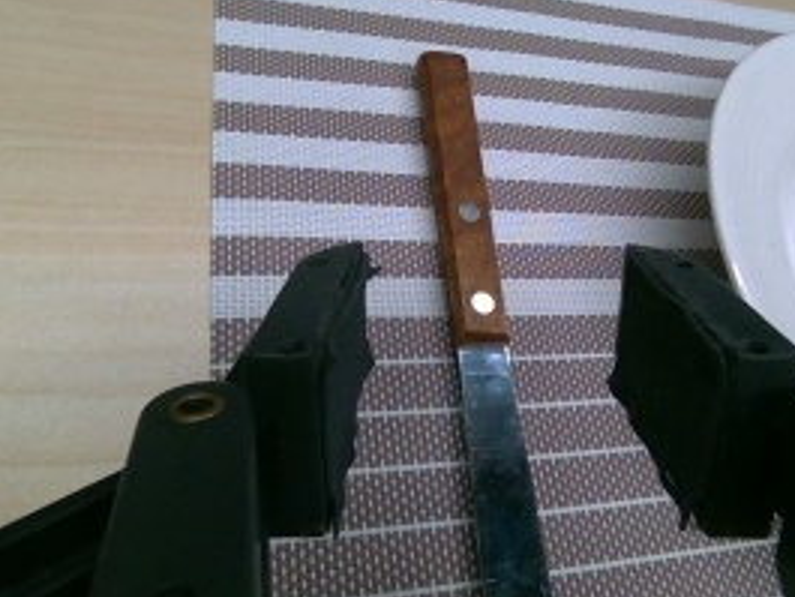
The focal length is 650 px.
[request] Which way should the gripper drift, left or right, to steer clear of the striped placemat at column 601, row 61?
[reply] Left
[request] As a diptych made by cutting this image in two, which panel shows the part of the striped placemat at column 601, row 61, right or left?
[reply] Right
